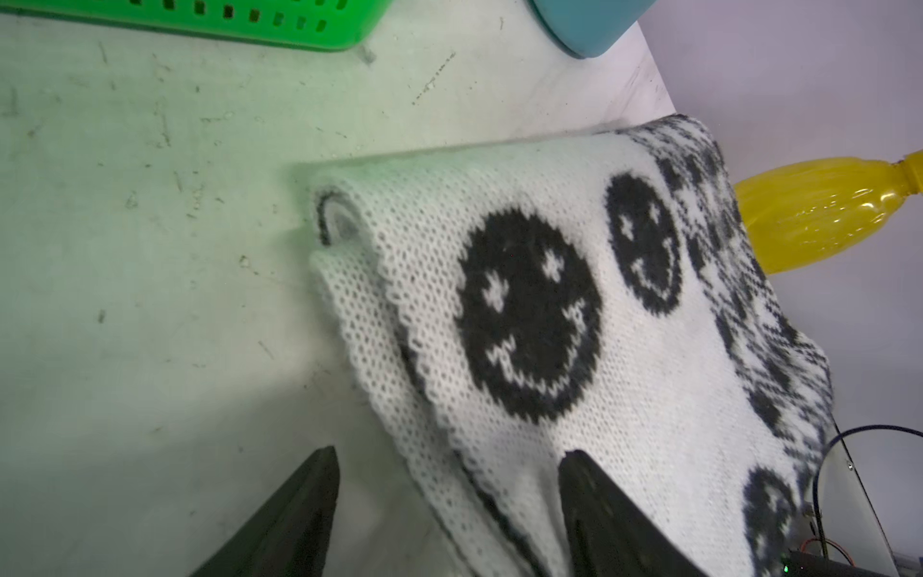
Q: Is the bright green basket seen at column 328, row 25 left or right of the gripper, and by how much? In metres, please.
A: 0.050m left.
Q: How much more forward travel do the fingers need to be level with the bright green basket? In metres, please.
A: 0.093m.
